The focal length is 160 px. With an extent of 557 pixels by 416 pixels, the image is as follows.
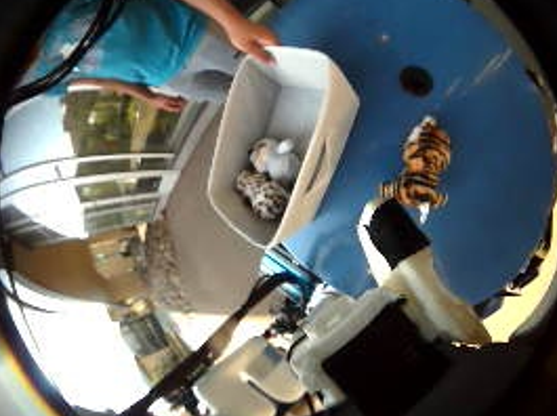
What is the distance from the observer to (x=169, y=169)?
242.1cm

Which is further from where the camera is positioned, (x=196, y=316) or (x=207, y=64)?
(x=196, y=316)

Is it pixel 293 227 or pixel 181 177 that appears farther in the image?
pixel 181 177

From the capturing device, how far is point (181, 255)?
3370 millimetres

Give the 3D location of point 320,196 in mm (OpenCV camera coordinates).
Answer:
(88, -24, 329)

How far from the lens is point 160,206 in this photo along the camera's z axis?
348.7 centimetres

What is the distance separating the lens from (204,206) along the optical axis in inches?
88.90

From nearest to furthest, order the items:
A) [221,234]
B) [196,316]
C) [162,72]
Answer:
1. [162,72]
2. [221,234]
3. [196,316]

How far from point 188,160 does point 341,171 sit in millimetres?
2750

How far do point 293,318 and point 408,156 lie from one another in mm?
744

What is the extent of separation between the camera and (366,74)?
0.249 metres

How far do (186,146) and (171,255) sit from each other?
313.0cm

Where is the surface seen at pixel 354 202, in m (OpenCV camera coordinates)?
(0.167, -0.010, 0.335)

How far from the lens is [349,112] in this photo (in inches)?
8.83

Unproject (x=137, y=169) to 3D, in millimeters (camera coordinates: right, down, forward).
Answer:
(-2328, -612, 2053)

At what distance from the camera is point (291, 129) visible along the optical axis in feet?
1.115

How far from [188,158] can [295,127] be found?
265.4 centimetres

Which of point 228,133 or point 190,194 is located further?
point 190,194

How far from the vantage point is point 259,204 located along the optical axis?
33.0 centimetres

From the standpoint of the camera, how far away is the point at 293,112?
32.8cm

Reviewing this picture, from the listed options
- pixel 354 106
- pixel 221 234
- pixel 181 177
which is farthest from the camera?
pixel 181 177

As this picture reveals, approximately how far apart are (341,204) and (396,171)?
139mm

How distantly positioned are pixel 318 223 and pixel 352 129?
0.237m
